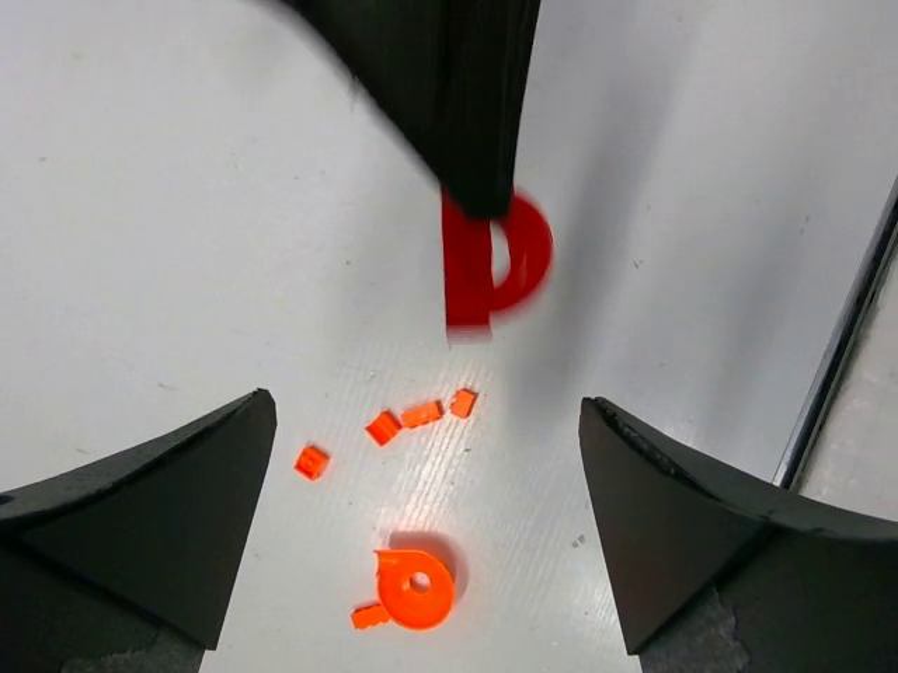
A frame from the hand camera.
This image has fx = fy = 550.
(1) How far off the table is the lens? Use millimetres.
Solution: 334
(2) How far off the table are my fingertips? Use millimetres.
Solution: 190
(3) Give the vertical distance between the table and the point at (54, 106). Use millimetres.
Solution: 0
